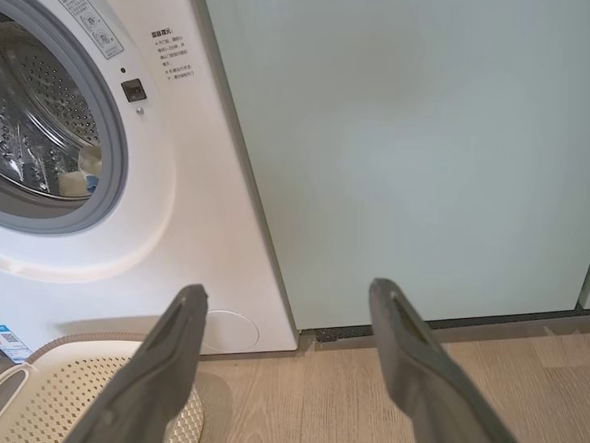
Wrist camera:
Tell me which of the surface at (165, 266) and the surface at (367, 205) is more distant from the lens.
the surface at (165, 266)

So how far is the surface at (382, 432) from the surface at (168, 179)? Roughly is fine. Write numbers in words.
four hundred fifty-three millimetres

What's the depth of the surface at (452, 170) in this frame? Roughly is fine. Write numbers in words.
four hundred forty-four millimetres

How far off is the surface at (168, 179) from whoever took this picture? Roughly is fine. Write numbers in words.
four hundred eighty-seven millimetres

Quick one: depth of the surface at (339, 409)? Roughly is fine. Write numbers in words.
five hundred eighty-seven millimetres

